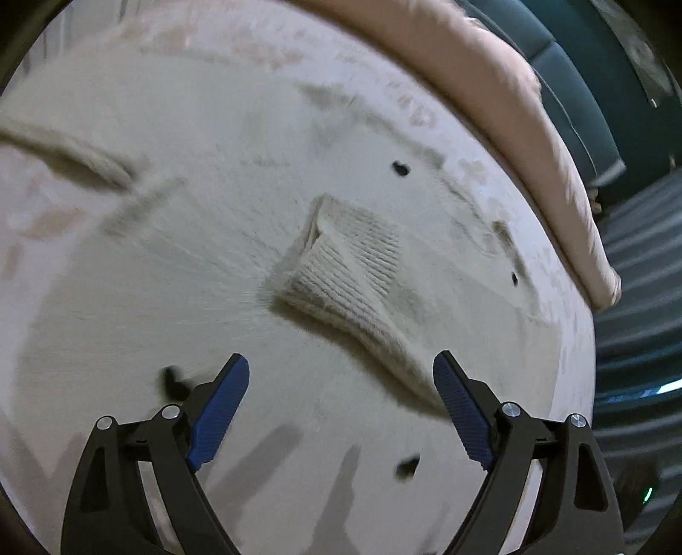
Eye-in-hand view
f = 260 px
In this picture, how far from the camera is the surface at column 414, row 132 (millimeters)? 313
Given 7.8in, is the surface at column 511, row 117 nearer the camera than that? no
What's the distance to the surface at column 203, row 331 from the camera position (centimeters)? 11.8
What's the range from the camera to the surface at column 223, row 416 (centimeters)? 7.4
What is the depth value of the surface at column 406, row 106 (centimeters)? 33.1
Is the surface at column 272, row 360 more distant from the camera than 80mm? yes
